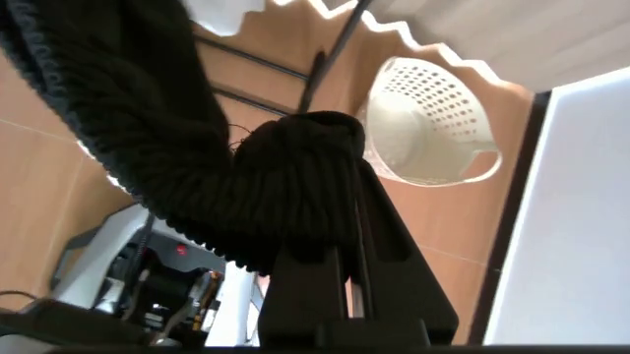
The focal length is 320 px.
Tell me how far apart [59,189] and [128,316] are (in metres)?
0.550

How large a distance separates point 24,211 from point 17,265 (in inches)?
7.27

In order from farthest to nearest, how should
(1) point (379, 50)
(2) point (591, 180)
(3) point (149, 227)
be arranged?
(1) point (379, 50) → (2) point (591, 180) → (3) point (149, 227)

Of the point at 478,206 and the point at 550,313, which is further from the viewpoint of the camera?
the point at 478,206

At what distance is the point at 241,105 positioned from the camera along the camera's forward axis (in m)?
1.203

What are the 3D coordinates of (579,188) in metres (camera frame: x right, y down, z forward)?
(0.934, 0.034, 1.114)

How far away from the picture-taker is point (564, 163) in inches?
47.12

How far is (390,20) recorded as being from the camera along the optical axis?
1.237 metres

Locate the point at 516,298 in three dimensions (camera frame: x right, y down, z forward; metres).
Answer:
(0.791, 0.468, 1.239)

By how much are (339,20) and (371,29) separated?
0.466 ft

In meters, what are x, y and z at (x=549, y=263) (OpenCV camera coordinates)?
(0.852, 0.305, 1.146)

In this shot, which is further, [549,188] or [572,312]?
[549,188]

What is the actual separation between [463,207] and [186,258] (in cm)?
112.7

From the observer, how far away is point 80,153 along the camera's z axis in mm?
1127

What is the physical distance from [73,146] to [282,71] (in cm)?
79.6

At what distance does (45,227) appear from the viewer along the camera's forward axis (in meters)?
1.112

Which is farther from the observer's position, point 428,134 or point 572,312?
point 428,134

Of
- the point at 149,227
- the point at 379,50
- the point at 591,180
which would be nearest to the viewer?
the point at 149,227

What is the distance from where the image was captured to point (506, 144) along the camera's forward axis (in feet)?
4.690

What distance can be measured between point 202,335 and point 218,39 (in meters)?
1.017

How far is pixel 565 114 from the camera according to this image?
125.7 cm

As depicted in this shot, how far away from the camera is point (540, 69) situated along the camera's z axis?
1.241 meters

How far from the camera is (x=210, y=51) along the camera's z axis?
117.8 cm
